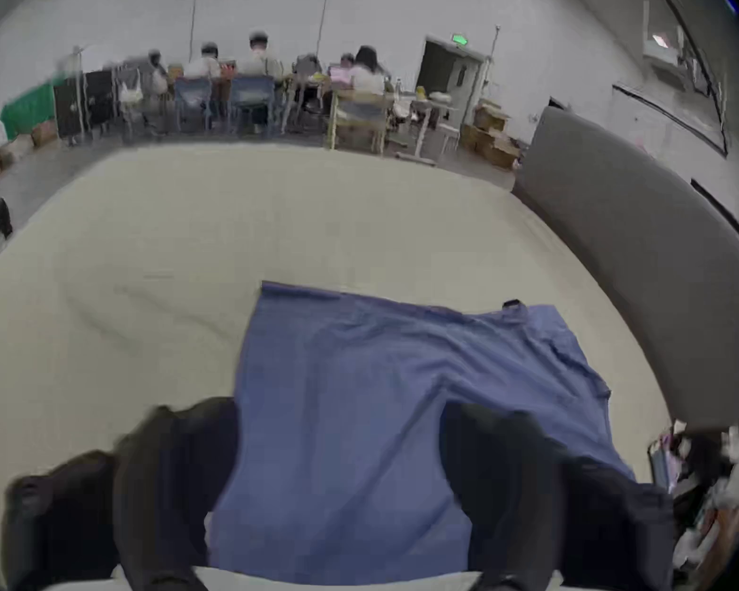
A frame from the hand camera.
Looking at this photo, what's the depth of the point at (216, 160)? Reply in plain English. Its depth is about 29.2 inches.
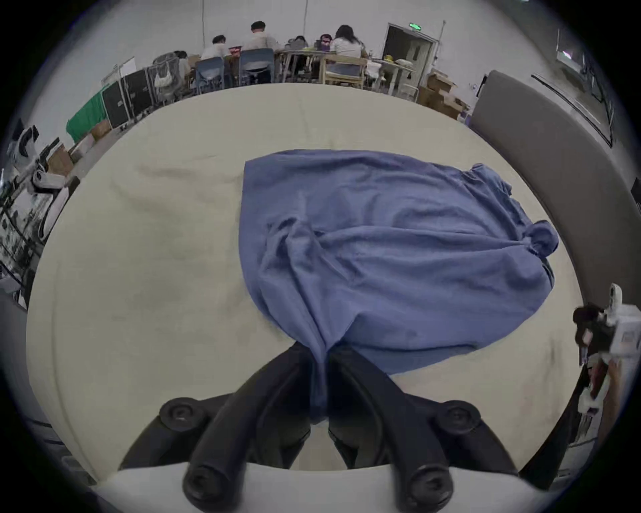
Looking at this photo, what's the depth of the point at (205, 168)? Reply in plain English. Its depth is about 10.0 inches.
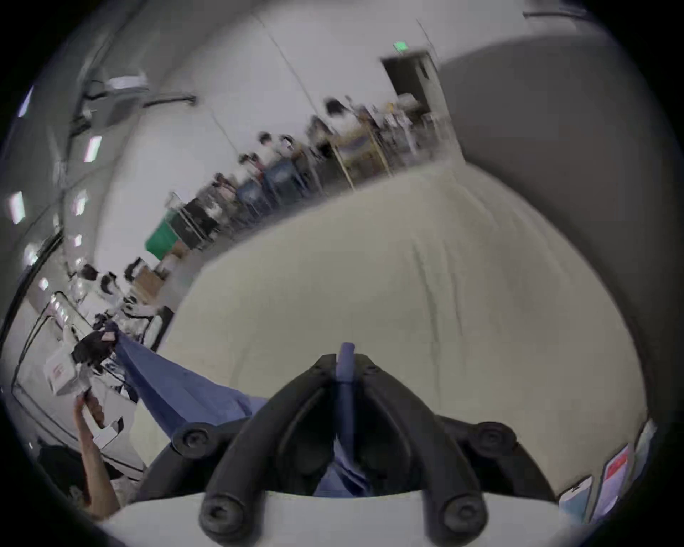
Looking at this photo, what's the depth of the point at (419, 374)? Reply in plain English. Its depth is about 13.0 inches.
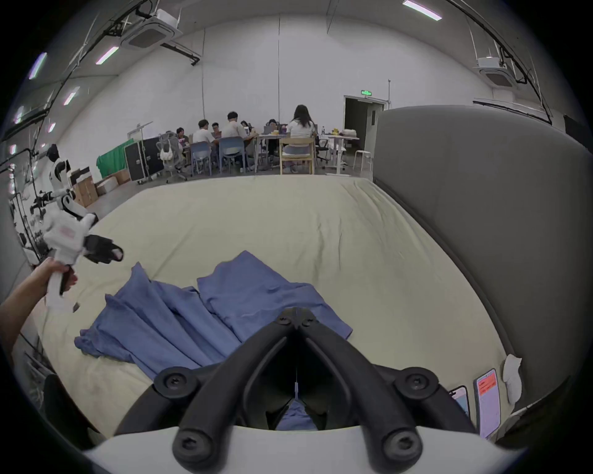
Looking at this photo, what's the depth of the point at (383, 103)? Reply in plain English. Its depth is about 168.7 inches.
